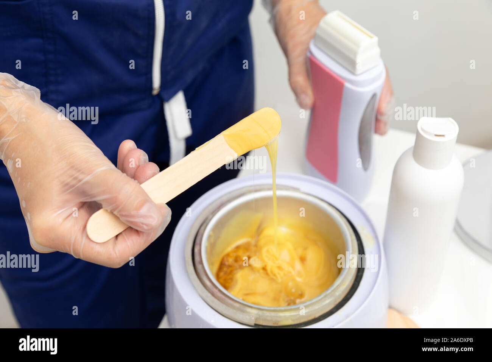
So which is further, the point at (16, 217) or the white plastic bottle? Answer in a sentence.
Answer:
The point at (16, 217) lies farther out.
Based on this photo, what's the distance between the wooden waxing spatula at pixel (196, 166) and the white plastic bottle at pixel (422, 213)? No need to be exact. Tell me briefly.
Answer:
~17 centimeters
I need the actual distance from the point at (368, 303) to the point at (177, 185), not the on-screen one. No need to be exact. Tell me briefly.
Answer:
Best guess: 16 centimeters.
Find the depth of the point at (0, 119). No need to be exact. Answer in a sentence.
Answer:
It's roughly 55 centimeters from the lens.
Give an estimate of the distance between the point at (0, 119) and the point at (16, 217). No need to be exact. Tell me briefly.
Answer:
Best guess: 14 centimeters.
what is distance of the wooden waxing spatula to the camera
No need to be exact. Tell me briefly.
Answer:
Maybe 50 centimeters.
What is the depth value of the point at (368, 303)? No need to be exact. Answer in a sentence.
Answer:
Its depth is about 52 centimeters.
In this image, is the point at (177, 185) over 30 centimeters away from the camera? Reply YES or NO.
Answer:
YES
